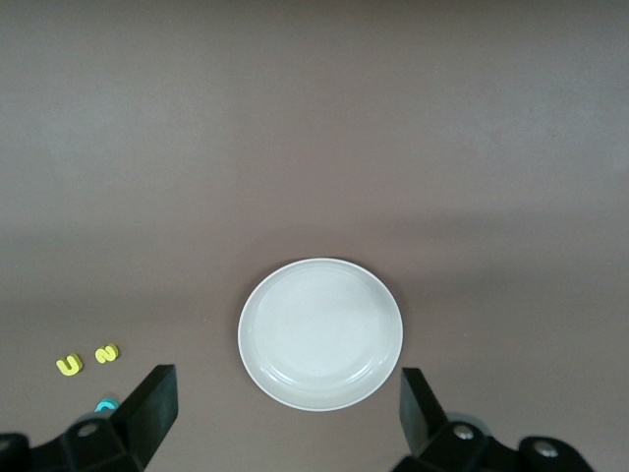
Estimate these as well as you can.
> distance camera the spot at pixel (222, 343)
Reply in plain English.
Estimated at 48.0 cm.
> Estimate the distance from the camera to the spot at pixel (132, 119). Reply in plain English.
Its depth is about 42.6 cm.
> Give the 3D distance separating the spot at pixel (222, 343) and the spot at pixel (64, 313). Reply in plain English.
I get 19.8 cm.
